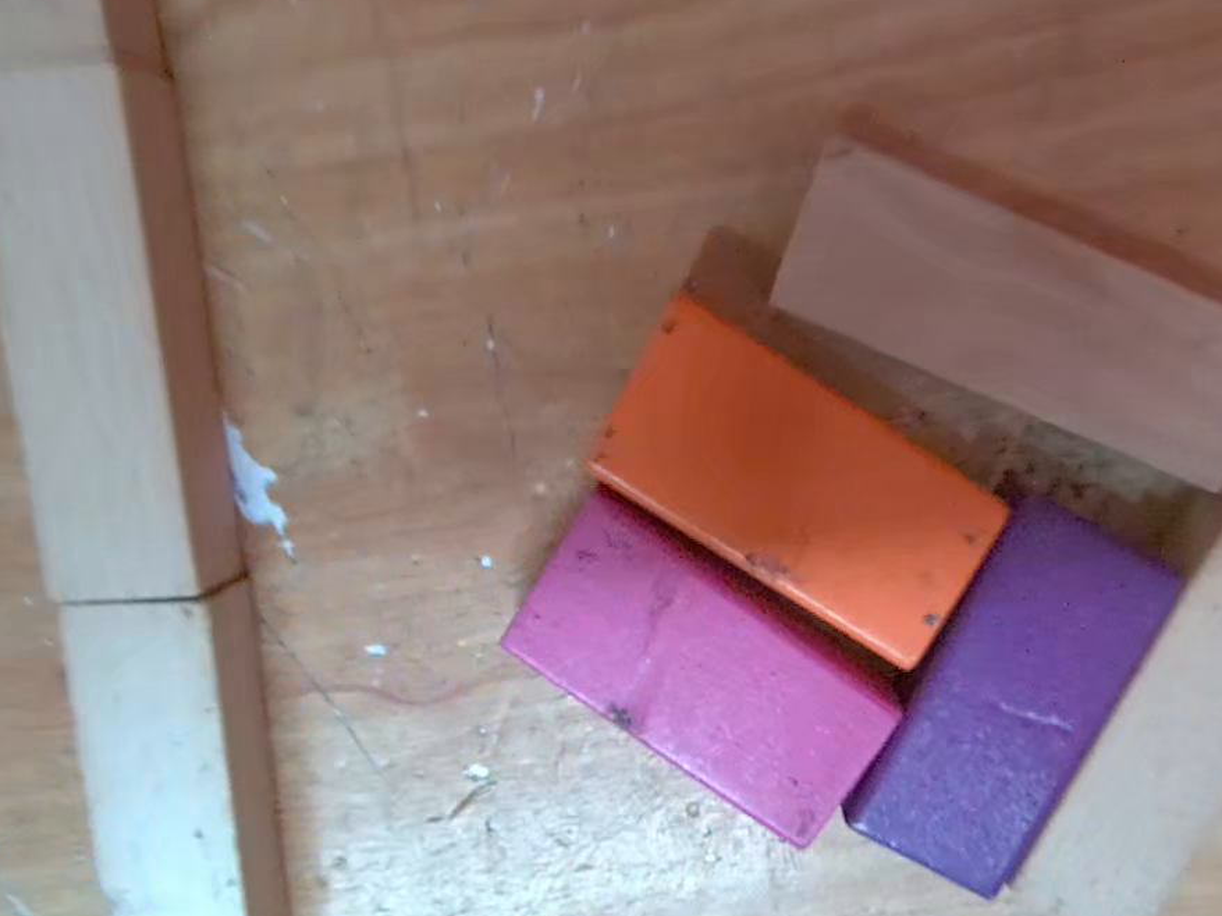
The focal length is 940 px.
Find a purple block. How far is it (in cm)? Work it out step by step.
Position in the image: (1015, 699)
Edges: (919, 865), (1105, 530)
Apparent size = √((1105 - 919)² + (865 - 530)²) = 383 px
Actual size ≈ 6.0 cm
Depth = focal length × actual size / apparent size = 940 × 6.0 / 383 = 14.7 cm
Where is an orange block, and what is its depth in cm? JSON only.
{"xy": [798, 480], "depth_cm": 14.5}
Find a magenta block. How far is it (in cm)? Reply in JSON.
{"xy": [700, 664], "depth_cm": 15.1}
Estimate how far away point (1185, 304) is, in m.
0.142
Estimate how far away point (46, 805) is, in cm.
17.4
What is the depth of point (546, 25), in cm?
14.7
